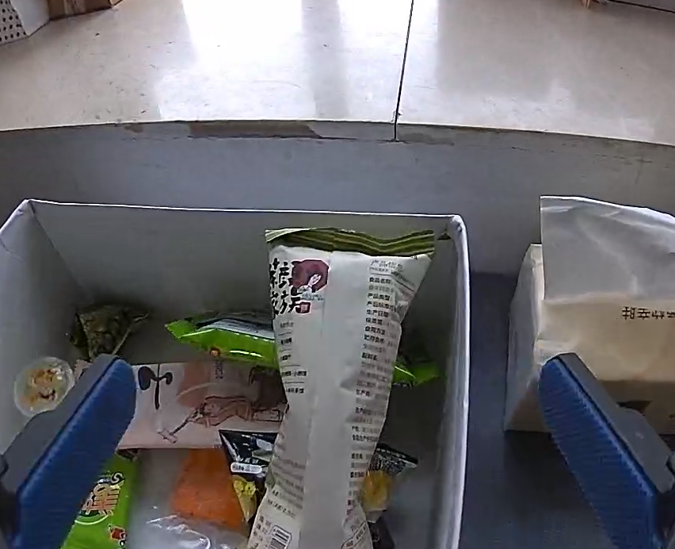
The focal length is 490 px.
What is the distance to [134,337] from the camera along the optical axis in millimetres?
339

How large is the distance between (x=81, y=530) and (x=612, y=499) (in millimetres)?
287

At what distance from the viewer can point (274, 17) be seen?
1.427 feet

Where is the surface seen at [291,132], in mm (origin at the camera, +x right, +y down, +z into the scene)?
(-29, -91, 302)

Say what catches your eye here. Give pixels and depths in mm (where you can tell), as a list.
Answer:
- white box (456,346)
- tall white snack bag (333,425): 189 mm
- clear jelly cup (44,383)
- tissue pack (634,338): 224 mm
- dark blue table (539,544): 232 mm

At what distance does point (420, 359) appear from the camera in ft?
1.00

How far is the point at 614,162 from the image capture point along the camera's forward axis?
0.27 meters

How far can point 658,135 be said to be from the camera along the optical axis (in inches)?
10.23

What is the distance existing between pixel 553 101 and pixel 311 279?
211 millimetres

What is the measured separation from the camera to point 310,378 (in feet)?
0.65

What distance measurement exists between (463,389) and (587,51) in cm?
32.5

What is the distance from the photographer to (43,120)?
1.130ft

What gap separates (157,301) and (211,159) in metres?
0.11

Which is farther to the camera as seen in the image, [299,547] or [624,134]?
[624,134]

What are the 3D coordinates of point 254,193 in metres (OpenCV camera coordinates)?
(-0.060, -0.058, 0.346)

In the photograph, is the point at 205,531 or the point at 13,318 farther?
the point at 13,318

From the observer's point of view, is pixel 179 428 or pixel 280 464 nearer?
pixel 280 464

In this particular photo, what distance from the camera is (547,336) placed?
0.770 ft
